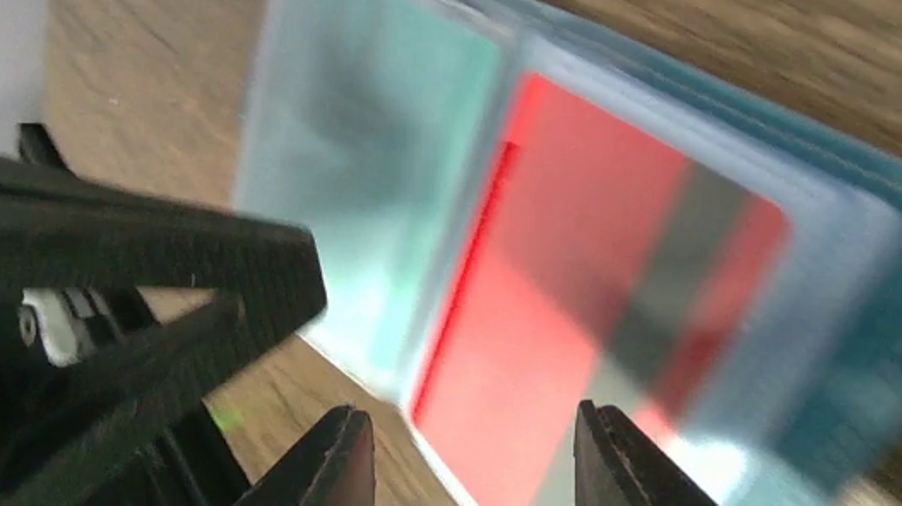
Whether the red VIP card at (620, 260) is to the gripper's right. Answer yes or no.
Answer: Yes.
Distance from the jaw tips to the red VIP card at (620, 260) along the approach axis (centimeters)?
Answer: 2.3 cm.
